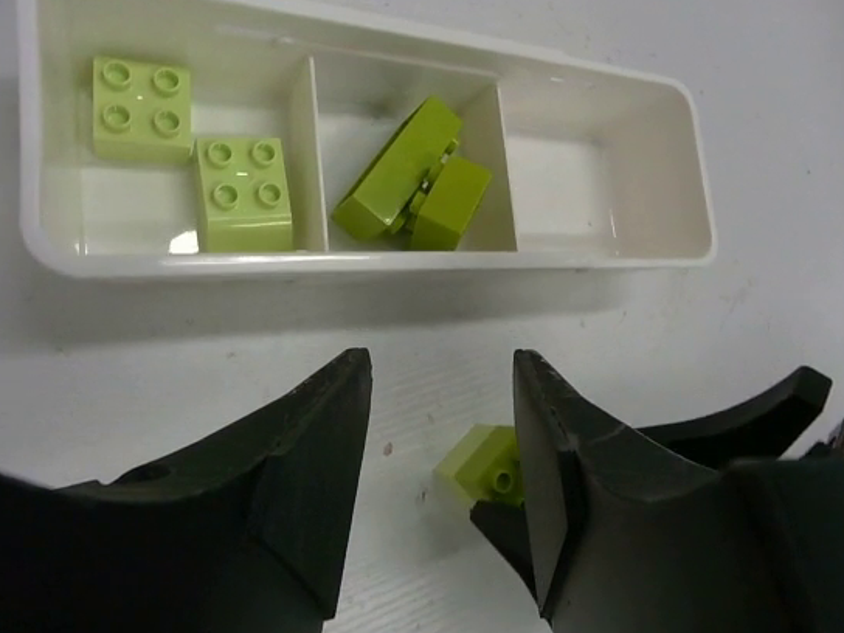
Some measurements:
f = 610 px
the bumpy green brick seen at [368, 213] side relative to gripper (left/right) - Left
the white tray seen at [588, 146] offset from gripper (L/R) - Right by 74 mm
lateral correction for the lime-green lego seen at [140, 107] - Left by 113 mm
tool tip to the small green brick seen at [444, 213] - 101 mm
the white tray seen at [588, 146] forward offset from the gripper tips along the gripper's pointing direction - 207 mm
